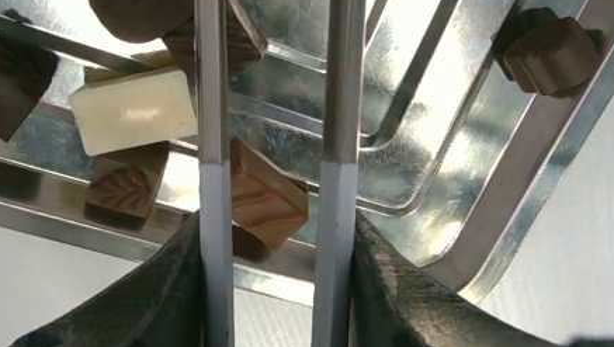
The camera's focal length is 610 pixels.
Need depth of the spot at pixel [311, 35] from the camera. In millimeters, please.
197 mm
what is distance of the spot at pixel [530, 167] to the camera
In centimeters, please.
22 cm
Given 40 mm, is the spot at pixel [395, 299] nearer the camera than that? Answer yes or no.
No
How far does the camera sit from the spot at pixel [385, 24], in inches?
8 in
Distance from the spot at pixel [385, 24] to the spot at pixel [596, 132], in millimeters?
93 mm
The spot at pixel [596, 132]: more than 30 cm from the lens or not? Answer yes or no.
No
